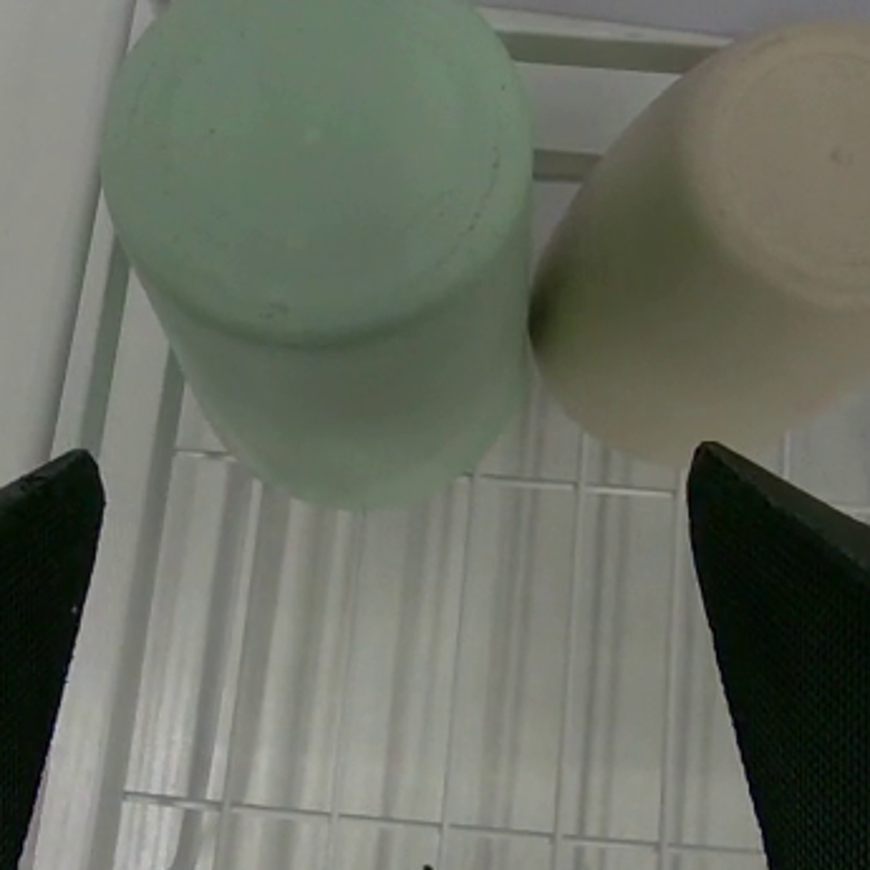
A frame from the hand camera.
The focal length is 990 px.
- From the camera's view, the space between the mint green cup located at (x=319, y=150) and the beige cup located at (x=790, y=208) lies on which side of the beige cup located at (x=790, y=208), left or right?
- Left.
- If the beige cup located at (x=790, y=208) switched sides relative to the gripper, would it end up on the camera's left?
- Yes.
